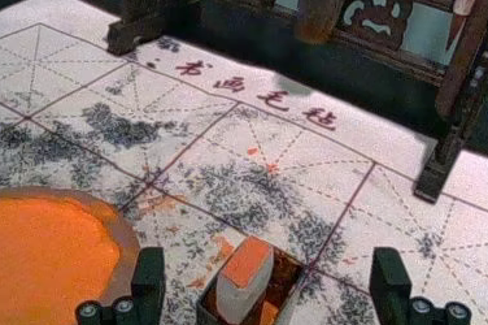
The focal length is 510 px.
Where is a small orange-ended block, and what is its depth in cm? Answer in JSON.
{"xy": [243, 277], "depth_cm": 15.3}
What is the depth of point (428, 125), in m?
0.362
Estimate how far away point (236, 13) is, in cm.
48.4
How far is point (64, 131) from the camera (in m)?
0.316
